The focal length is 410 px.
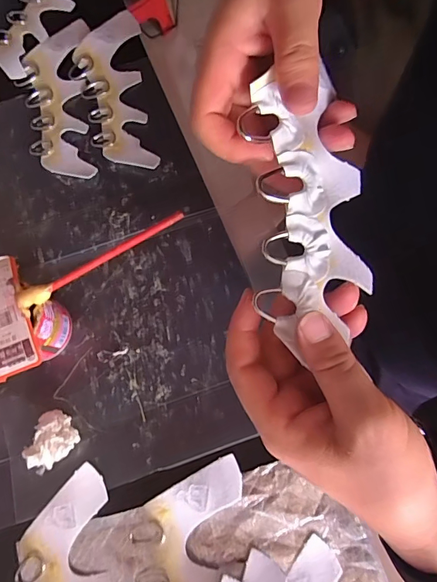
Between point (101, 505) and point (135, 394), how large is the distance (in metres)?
0.097

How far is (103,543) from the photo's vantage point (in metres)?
0.358

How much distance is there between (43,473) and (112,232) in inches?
9.35

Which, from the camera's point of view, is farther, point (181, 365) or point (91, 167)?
point (91, 167)

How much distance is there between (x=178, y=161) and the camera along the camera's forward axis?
0.447 m

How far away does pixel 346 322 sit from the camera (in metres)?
0.217

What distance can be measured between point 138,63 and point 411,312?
1.344ft

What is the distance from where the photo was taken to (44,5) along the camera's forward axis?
1.660ft

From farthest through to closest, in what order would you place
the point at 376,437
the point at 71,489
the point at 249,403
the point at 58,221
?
the point at 58,221
the point at 71,489
the point at 249,403
the point at 376,437

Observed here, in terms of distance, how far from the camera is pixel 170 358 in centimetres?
39.5

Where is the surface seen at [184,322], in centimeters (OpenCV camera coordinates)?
(-3.3, 3.1, 40.3)

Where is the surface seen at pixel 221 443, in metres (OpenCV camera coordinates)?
(0.002, 0.136, 0.362)

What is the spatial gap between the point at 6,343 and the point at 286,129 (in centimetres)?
27.1

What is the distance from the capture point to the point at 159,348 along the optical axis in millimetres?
397

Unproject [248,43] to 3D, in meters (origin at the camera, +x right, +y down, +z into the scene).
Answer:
(0.015, -0.121, 0.199)

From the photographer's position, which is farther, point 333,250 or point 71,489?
point 71,489

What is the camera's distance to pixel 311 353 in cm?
18.7

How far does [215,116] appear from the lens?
204mm

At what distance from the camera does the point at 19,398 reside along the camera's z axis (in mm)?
393

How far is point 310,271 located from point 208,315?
0.672ft

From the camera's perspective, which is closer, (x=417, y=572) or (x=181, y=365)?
(x=417, y=572)

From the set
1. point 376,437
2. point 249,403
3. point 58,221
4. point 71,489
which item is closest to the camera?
point 376,437

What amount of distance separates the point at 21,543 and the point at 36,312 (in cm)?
20.4
